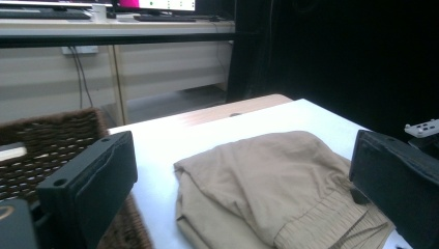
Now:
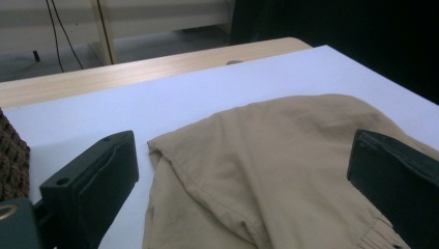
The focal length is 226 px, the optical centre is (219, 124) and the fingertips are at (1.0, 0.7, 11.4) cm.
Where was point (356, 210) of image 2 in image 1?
[305, 198]
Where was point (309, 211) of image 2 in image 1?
[276, 199]
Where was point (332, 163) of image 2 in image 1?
[293, 173]
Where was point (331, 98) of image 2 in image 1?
[293, 133]
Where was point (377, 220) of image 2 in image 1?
[318, 203]
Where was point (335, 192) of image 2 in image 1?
[294, 189]
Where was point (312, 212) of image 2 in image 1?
[278, 199]
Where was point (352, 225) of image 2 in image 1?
[302, 205]
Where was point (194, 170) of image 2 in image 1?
[204, 178]
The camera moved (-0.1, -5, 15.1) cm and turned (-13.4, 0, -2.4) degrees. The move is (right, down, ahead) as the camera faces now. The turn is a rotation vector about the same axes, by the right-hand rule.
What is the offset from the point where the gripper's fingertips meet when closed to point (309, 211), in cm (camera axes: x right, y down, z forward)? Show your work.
In image 1: (276, 199)
Lens distortion: small
Without the rotation = (276, 199) rotated by (13.4, 0, 2.4) degrees = (271, 146)
Disparity in y = 146 - 211 = -65 px
Pixels from centre = 146 - 124 = 22 px
Depth = (focal length * move down - pixels from centre * move ahead) / disparity = (226 * (-5) - 22 * 15.1) / (-65) = (-1130 - 332.2) / (-65) = -1462.2 / (-65) = 22.5 cm
Right of the camera = (x - centre x) * depth / focal length = (309 - 219) * 22.5 / 226 = 9.0 cm
Down from the camera = (y - centre y) * depth / focal length = (211 - 124) * 22.5 / 226 = 8.7 cm
Offset = (right, down, depth) - fingertips = (9.0, 8.7, 22.5) - (1.0, 0.7, 11.4) = (8.0, 8.0, 11.1) cm
Between the fingers? no
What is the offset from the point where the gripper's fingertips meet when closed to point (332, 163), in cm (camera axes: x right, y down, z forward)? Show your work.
In image 1: (293, 173)
Lens distortion: small
Without the rotation = (293, 173) rotated by (13.4, 0, 2.4) degrees = (290, 122)
Disparity in x = 290 - 332 = -42 px
Pixels from centre = 290 - 219 = 71 px
Depth = (focal length * move right - pixels from centre * move ahead) / disparity = (226 * (-0.1) - 71 * 15.1) / (-42) = (-22.6 - 1072.1) / (-42) = -1094.7 / (-42) = 26.1 cm
Right of the camera = (x - centre x) * depth / focal length = (332 - 219) * 26.1 / 226 = 13.1 cm
Down from the camera = (y - centre y) * depth / focal length = (163 - 124) * 26.1 / 226 = 4.5 cm
Offset = (right, down, depth) - fingertips = (13.1, 4.5, 26.1) - (1.0, 0.7, 11.4) = (12.1, 3.8, 14.7) cm
Between the fingers? no
